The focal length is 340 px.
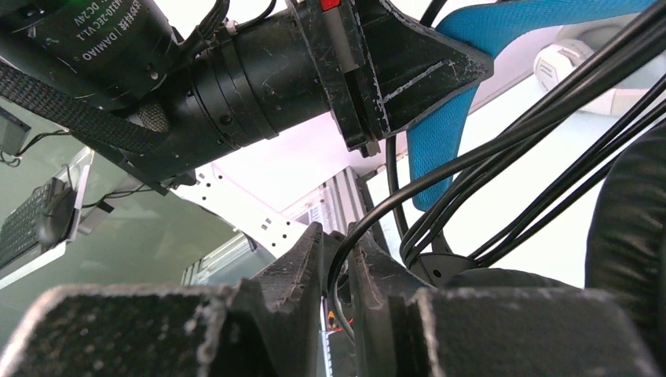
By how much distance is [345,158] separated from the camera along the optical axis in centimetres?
77.7

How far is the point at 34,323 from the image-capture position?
0.032 meters

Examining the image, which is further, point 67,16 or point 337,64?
point 337,64

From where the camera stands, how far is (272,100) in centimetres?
16.4

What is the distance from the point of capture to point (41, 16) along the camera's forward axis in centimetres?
10.7

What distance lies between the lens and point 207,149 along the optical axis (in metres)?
0.175

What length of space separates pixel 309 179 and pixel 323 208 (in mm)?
91

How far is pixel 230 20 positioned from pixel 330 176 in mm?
646

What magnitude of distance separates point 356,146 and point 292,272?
0.322 ft

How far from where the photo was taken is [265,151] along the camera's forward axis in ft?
2.403

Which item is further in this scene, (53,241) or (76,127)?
(53,241)

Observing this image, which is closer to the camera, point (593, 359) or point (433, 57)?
point (593, 359)

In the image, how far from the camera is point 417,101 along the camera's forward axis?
194 millimetres

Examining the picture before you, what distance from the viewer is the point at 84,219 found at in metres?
0.708

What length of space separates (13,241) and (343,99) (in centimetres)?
76.1

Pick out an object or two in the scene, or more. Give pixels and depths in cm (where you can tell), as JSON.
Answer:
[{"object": "black cable", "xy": [411, 188]}, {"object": "blue headband", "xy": [448, 133], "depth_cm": 20.5}]

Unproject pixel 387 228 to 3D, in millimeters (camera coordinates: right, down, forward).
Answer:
(93, 71, 611)

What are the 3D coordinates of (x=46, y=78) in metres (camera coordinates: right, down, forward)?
(-0.103, -0.039, 0.119)
